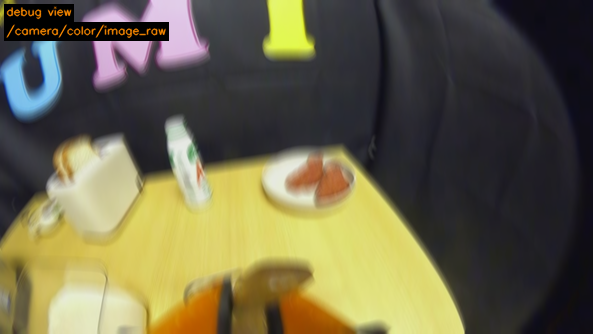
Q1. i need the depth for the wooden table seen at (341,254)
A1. 344 mm

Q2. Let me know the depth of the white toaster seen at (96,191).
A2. 314 mm

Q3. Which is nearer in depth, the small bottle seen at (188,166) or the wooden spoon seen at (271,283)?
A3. the wooden spoon

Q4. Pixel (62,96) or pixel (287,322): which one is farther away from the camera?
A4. pixel (62,96)

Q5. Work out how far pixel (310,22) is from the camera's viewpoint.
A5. 601 mm

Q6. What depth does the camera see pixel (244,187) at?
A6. 526 mm

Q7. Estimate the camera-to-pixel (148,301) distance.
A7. 232 mm

